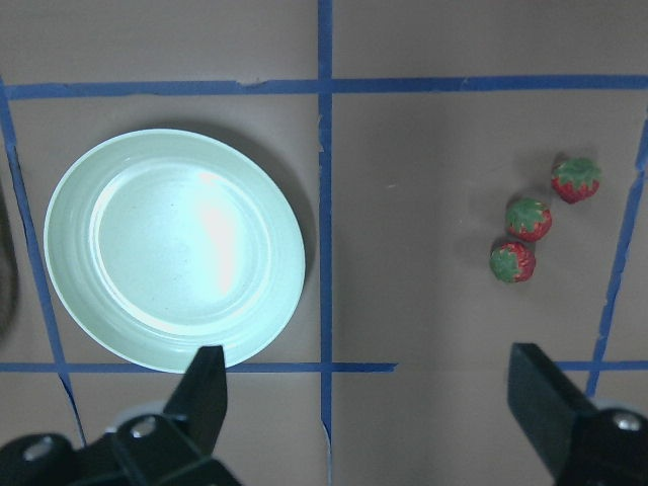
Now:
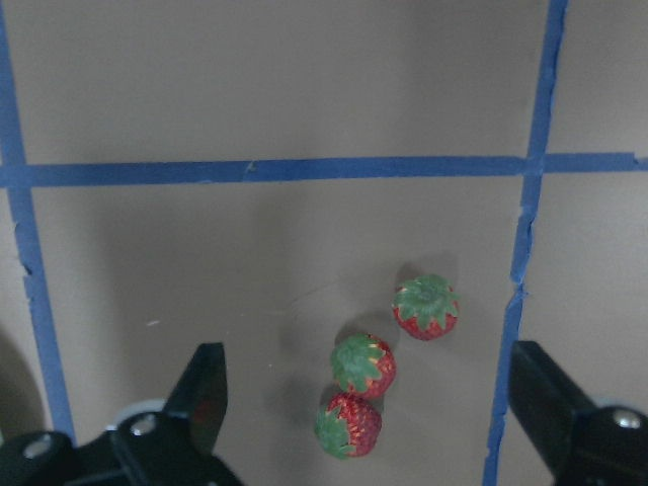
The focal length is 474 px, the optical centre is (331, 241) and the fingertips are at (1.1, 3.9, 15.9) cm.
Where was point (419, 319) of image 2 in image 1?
[574, 183]
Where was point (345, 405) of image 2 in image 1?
[514, 247]
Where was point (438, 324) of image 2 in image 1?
[587, 186]
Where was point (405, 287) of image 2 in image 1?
[563, 164]
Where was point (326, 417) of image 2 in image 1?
[501, 253]
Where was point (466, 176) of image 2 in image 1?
[608, 89]
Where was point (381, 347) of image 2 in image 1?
[543, 205]
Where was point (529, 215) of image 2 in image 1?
out of view
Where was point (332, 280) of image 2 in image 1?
[509, 162]
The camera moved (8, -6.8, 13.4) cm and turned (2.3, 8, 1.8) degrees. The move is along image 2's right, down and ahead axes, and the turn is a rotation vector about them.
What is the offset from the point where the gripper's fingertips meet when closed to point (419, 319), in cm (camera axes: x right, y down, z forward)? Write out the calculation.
In image 1: (574, 183)
Lens distortion: small
With the camera's turn undone = (574, 183) rotated by (-2.3, -8, -1.8) degrees = (493, 199)
Disparity in y = 199 - 319 = -120 px
Pixels from centre = 199 - 241 = -42 px
Depth = (focal length * move down - pixels from centre * move ahead) / disparity = (474 * (-6.8) - (-42) * 13.4) / (-120) = (-3223.2 - (-562.8)) / (-120) = -2660.4 / (-120) = 22.2 cm
Right of the camera = (x - centre x) * depth / focal length = (419 - 331) * 22.2 / 474 = 4.1 cm
Down from the camera = (y - centre y) * depth / focal length = (319 - 241) * 22.2 / 474 = 3.7 cm
Offset = (right, down, depth) - fingertips = (4.1, 3.7, 22.2) - (1.1, 3.9, 15.9) = (3.0, -0.2, 6.3) cm
If I closed now, would that point be between the fingertips? no
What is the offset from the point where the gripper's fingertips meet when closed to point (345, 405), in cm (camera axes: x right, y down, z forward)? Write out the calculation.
In image 1: (514, 247)
Lens distortion: small
With the camera's turn undone = (514, 247) rotated by (-2.3, -8, -1.8) degrees = (442, 261)
Disparity in y = 261 - 405 = -144 px
Pixels from centre = 261 - 241 = 20 px
Depth = (focal length * move down - pixels from centre * move ahead) / disparity = (474 * (-6.8) - 20 * 13.4) / (-144) = (-3223.2 - 268) / (-144) = -3491.2 / (-144) = 24.2 cm
Right of the camera = (x - centre x) * depth / focal length = (345 - 331) * 24.2 / 474 = 0.7 cm
Down from the camera = (y - centre y) * depth / focal length = (405 - 241) * 24.2 / 474 = 8.4 cm
Offset = (right, down, depth) - fingertips = (0.7, 8.4, 24.2) - (1.1, 3.9, 15.9) = (-0.4, 4.5, 8.3) cm
If I closed now, would that point be between the fingertips? no
